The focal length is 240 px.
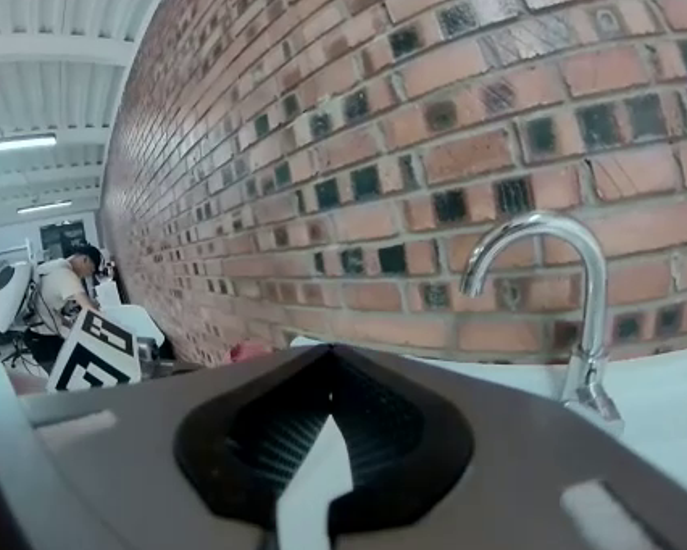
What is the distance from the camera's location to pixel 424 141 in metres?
0.284

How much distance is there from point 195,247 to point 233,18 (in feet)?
2.412

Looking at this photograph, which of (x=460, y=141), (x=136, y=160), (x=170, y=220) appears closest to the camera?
(x=460, y=141)

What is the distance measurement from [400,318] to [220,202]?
1.803 feet

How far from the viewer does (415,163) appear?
0.991ft

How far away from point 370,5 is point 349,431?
1.628 ft

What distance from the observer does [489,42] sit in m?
0.190

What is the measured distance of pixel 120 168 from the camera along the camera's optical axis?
1.562 m

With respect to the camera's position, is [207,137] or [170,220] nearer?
[207,137]

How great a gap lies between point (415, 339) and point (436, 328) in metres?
0.043

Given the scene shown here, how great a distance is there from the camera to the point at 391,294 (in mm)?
394

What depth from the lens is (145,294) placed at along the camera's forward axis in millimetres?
1724

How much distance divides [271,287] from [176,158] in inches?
25.86

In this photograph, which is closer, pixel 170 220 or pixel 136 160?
pixel 170 220

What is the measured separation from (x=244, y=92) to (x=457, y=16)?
46.2cm

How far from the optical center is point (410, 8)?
213 mm

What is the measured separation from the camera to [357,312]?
44.5 cm

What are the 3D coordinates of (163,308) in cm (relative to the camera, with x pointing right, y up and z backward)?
(-116.8, -26.3, -139.2)

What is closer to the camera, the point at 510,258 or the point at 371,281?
the point at 510,258

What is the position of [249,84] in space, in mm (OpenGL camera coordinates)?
(-212, 419, -417)

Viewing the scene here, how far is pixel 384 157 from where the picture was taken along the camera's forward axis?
323 millimetres

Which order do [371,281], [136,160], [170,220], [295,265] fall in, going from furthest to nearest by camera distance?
[136,160], [170,220], [295,265], [371,281]

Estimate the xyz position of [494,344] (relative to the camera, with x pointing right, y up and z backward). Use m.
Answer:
(0.214, -0.105, -0.323)
